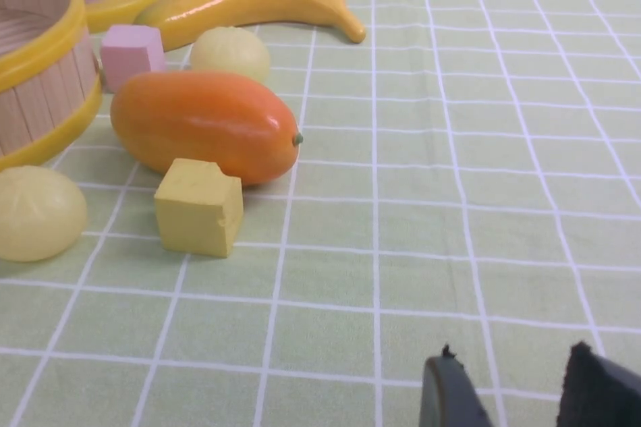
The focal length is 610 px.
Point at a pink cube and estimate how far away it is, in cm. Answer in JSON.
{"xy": [131, 49], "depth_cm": 41.4}
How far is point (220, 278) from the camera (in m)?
0.301
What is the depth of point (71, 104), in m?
0.384
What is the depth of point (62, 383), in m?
0.260
